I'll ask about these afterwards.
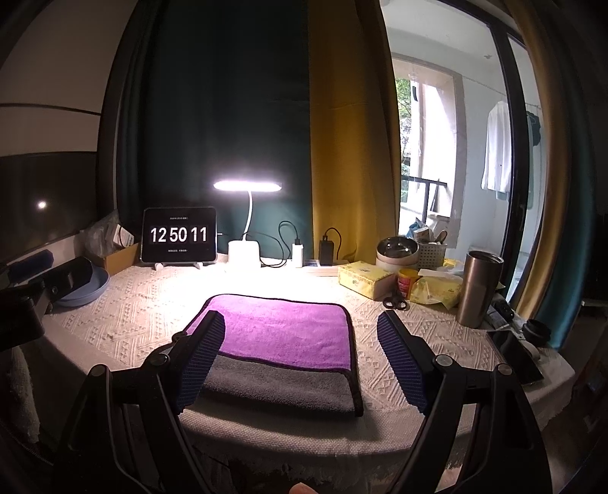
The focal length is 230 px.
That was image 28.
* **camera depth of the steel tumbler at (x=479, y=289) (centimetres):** 36
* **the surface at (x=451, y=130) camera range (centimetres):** 180
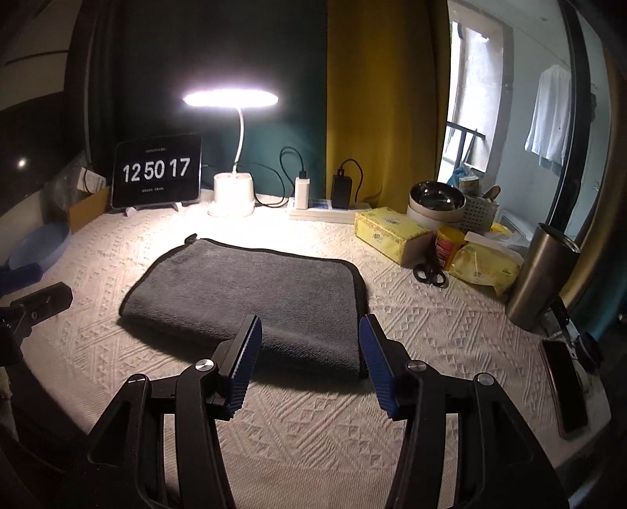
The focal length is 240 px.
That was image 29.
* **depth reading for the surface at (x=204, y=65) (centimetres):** 39
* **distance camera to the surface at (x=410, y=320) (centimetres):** 28
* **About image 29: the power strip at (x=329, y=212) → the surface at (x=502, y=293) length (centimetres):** 37
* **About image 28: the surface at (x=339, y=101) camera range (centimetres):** 57
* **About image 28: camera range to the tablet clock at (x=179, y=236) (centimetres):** 66
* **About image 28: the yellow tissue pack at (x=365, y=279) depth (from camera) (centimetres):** 53
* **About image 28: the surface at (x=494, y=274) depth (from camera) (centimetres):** 34
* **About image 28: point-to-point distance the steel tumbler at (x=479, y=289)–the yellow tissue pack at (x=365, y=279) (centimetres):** 27
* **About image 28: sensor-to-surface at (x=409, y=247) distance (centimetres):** 61
